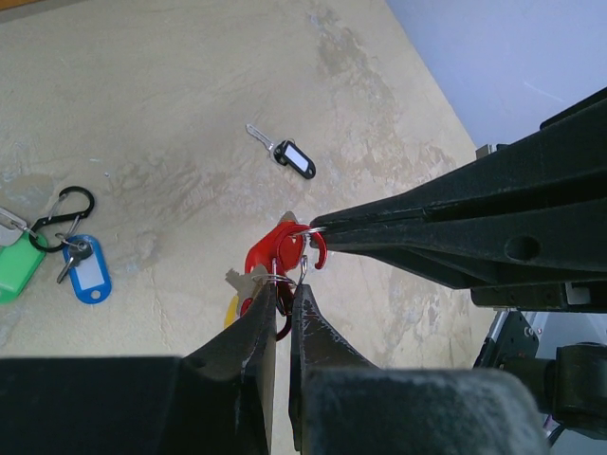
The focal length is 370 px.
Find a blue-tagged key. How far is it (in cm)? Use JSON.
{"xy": [87, 269], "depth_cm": 25.2}
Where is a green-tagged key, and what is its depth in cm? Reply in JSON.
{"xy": [20, 258], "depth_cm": 23.2}
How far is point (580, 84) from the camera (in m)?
0.472
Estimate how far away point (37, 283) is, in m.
0.237
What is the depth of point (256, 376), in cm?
6.3
